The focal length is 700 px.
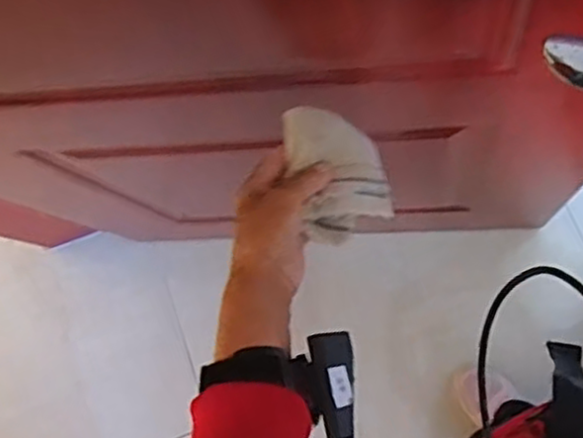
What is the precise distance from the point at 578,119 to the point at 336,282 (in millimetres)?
659

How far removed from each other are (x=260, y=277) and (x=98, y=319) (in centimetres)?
108.3

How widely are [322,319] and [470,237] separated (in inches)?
16.25

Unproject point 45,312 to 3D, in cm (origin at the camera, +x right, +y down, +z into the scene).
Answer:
(-49.5, 18.7, 146.9)

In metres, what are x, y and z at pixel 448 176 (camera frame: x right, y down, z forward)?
(0.296, -0.082, 1.294)

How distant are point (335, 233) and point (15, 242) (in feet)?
3.573

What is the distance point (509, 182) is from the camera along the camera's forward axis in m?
1.274

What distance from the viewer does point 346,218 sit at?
0.543 m

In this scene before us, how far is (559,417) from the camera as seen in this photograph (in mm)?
427

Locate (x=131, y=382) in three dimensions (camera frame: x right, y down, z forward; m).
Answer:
(-0.333, 0.340, 1.521)

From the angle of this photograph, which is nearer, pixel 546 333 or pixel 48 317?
pixel 546 333

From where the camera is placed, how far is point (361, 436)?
66.32 inches

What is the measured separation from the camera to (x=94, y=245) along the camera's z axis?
144.5 centimetres

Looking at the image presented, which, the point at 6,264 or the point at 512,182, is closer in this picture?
the point at 512,182

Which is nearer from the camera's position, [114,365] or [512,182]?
[512,182]

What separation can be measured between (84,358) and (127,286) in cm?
17.5

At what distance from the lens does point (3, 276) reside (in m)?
1.503

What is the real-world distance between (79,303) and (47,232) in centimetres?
15.7

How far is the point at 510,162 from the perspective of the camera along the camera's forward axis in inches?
49.63

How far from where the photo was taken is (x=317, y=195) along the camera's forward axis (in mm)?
541

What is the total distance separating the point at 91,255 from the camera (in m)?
1.443
